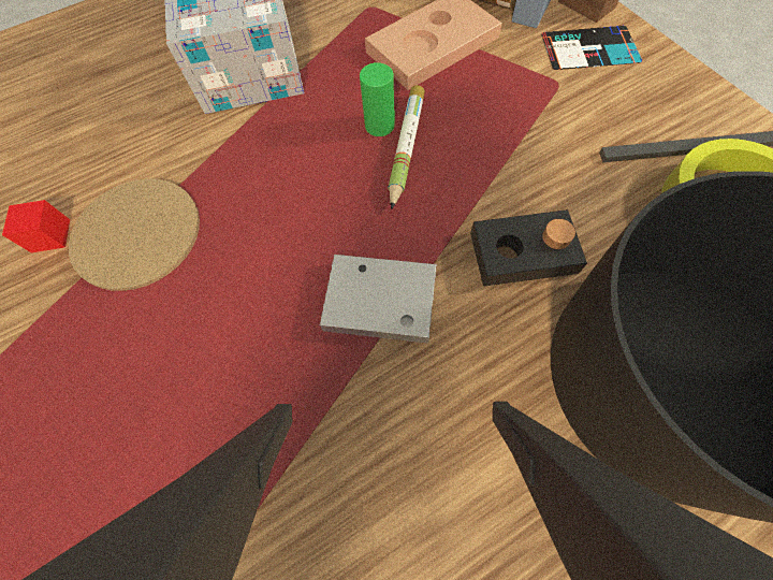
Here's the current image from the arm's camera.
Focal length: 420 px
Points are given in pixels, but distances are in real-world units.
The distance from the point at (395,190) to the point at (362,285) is 88 mm.
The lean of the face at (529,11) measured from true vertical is 0°.
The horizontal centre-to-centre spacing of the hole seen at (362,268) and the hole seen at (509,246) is 109 mm.
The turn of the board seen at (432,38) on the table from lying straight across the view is 37°.
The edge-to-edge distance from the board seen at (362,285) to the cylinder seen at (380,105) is 128 mm.
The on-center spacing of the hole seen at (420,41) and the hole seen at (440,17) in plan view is 40 mm.
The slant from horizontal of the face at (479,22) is 0°.
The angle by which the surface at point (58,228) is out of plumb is 0°.
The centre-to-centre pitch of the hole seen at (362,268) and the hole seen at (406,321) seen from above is 52 mm.
